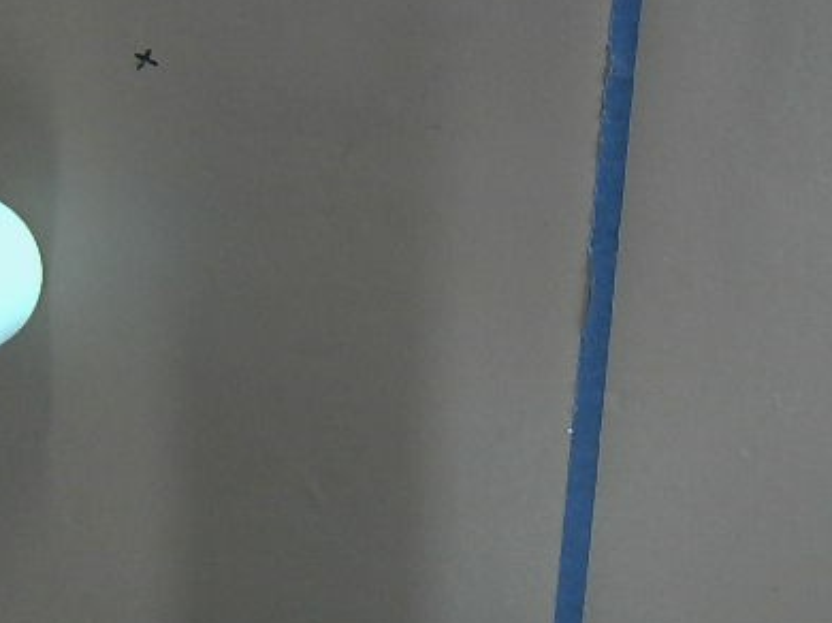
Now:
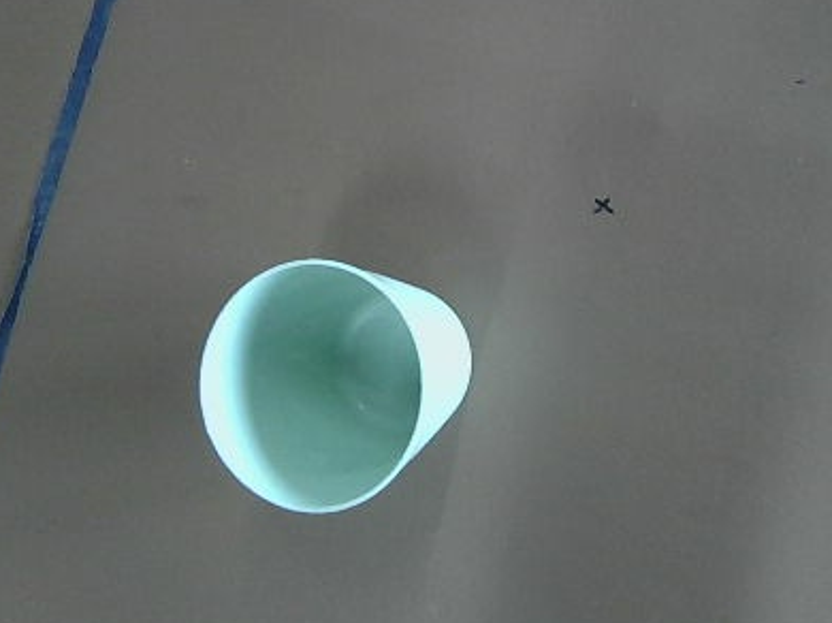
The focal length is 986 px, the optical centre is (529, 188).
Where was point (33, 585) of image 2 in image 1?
out of view
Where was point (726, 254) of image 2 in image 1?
[282, 83]
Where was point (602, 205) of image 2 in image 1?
[144, 59]
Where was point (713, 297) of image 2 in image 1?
[278, 129]
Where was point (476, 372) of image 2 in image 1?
[50, 262]
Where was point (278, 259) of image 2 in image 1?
out of view
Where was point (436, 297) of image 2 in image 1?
out of view
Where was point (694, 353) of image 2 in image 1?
[271, 190]
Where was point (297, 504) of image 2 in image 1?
out of view
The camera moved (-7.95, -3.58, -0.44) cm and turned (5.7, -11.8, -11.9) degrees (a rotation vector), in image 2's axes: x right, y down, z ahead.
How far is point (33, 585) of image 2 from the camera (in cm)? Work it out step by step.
In image 1: out of view, so can't triangulate
Estimated depth ~ 41.3 cm
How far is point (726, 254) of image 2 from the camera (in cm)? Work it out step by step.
In image 1: (282, 83)
Lens distortion: small
With the camera's turn undone = (282, 83) rotated by (-5.7, 11.8, 11.9) degrees = (506, 156)
Disparity in x = 506 - 726 = -220 px
Pixels from centre = 506 - 529 = -23 px
Depth = (focal length * move right - pixels from centre * move ahead) / disparity = (986 * (-7.95) - (-23) * (-0.44)) / (-220) = (-7838.7 - 10.12) / (-220) = -7848.82 / (-220) = 35.7 cm
